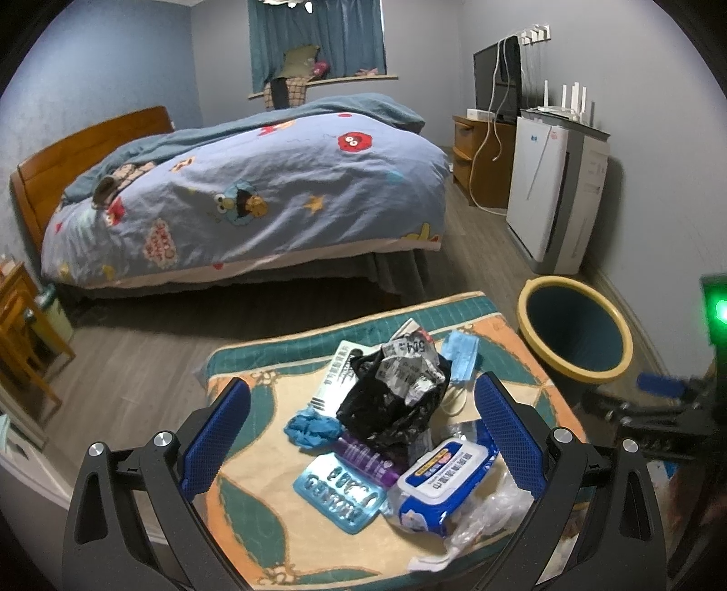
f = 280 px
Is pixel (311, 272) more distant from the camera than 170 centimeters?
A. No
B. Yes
A
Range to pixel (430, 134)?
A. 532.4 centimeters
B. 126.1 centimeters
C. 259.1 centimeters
C
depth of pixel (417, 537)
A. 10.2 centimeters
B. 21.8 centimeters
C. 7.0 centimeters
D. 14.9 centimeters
B
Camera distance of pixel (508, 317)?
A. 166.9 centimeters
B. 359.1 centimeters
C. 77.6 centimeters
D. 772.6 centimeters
C
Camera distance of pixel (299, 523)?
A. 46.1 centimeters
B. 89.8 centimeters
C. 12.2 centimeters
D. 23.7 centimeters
D
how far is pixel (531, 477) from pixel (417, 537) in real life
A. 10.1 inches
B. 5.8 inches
A
